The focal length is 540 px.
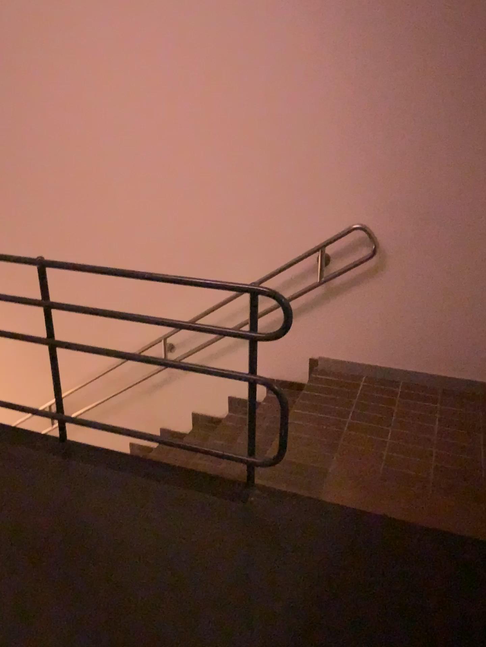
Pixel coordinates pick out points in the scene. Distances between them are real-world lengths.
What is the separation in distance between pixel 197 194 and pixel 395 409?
5.39 feet

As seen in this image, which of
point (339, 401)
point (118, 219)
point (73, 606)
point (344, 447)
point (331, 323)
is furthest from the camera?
point (118, 219)

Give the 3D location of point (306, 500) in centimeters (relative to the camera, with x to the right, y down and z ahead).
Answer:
(26, 75, 218)

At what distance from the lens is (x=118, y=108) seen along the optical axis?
10.3 ft

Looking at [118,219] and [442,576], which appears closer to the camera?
[442,576]

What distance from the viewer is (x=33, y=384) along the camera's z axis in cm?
410

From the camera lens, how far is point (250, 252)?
10.4 ft

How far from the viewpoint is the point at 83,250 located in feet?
11.9

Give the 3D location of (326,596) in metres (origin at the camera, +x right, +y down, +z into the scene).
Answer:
(0.27, 0.91, 1.74)

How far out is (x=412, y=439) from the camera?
8.43 feet

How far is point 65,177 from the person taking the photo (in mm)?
3445

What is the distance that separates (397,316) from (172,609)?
1.92 meters

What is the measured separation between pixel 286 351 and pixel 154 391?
3.49ft

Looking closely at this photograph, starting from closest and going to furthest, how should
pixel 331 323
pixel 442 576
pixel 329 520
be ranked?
pixel 442 576 → pixel 329 520 → pixel 331 323

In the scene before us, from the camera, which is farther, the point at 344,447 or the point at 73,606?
the point at 344,447

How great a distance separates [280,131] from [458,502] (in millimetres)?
1980

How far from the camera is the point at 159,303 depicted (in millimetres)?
3572

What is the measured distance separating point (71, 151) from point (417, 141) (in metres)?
2.07

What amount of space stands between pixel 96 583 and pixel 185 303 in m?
2.00

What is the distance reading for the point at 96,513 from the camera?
2.10 metres

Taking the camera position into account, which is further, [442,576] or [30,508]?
[30,508]

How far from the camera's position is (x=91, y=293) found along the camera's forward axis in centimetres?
356

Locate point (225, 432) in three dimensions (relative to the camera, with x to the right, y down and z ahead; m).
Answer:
(-0.10, 0.71, 3.29)
